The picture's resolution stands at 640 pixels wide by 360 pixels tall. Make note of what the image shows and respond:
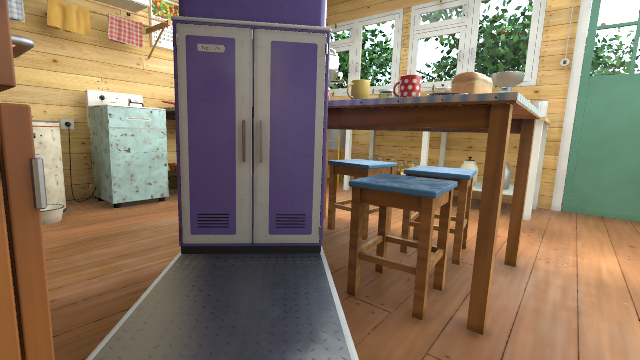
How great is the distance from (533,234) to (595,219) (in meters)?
0.963

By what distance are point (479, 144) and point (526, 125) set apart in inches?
73.57

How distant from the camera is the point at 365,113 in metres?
1.214

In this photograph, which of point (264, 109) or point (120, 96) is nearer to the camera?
point (264, 109)

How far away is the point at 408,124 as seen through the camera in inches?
43.76

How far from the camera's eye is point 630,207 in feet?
8.391

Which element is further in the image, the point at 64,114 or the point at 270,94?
the point at 64,114

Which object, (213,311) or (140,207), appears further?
(140,207)

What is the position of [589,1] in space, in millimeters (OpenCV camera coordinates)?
(2212, -1465, 2597)

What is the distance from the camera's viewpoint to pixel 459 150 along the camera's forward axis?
10.976ft

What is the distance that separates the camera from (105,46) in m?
2.674

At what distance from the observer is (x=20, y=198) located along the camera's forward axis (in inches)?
9.41

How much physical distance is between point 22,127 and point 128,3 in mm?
3072

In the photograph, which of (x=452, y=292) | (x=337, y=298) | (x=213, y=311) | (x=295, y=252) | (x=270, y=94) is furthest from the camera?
(x=452, y=292)

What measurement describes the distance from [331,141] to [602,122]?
246.0 centimetres

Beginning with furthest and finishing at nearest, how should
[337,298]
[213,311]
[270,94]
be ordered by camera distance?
[270,94]
[337,298]
[213,311]

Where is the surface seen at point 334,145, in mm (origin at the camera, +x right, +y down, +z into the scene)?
(171, -406, 3723)

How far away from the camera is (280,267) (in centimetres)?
100.8

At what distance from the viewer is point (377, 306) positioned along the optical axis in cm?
115.4

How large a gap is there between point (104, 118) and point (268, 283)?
7.088 ft

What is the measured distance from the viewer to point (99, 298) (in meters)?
1.142

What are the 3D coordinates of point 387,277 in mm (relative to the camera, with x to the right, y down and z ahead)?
(297, 430, 1394)

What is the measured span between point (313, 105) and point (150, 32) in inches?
102.60
